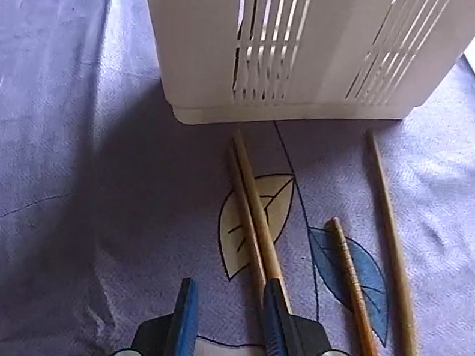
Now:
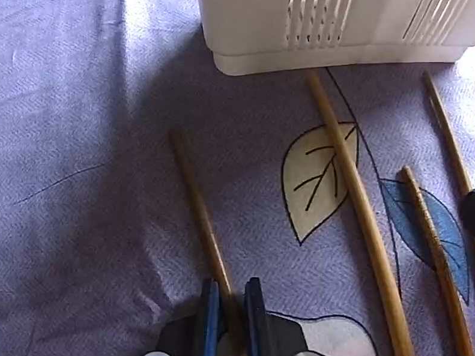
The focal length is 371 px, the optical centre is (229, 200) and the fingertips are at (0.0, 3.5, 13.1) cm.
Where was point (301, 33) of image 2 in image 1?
[246, 93]
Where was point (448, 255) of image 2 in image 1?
[368, 300]
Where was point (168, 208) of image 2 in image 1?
[118, 238]
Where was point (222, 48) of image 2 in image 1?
[176, 101]
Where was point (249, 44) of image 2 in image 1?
[199, 100]
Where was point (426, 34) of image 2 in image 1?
[368, 96]
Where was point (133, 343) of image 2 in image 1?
[79, 351]
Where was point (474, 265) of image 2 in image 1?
[393, 310]
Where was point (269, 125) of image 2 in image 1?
[213, 173]
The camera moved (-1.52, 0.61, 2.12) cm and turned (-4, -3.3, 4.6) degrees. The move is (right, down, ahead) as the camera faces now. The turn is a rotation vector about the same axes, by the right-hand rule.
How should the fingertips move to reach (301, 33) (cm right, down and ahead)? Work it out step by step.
Match in image 1: (246, 93)
Lens distortion: too large to triangulate
Estimated depth ~ 13.2 cm
Right of the camera ~ 2.8 cm
Down from the camera ~ -6.5 cm
Offset = (right, down, depth) - fingertips = (2.8, -6.5, 13.2) - (0.0, 3.5, 13.1) = (2.8, -10.0, 0.1) cm
Between the fingers? no
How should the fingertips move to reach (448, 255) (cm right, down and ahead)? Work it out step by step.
Match in image 1: (368, 300)
Lens distortion: too large to triangulate
Estimated depth ~ 13.1 cm
Right of the camera ~ 8.9 cm
Down from the camera ~ 2.2 cm
Offset = (right, down, depth) - fingertips = (8.9, 2.2, 13.1) - (0.0, 3.5, 13.1) = (8.9, -1.3, 0.0) cm
Between the fingers? no
